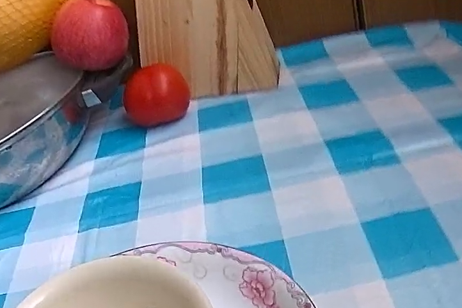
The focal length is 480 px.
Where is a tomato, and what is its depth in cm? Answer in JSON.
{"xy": [157, 93], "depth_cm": 47.2}
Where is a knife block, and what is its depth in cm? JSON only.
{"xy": [196, 21], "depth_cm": 47.2}
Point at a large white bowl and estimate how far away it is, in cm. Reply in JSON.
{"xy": [97, 301], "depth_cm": 24.8}
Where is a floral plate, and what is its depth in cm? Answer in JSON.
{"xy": [242, 287], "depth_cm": 26.2}
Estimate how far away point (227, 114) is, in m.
0.489
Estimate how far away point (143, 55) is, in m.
0.508
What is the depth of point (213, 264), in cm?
27.1
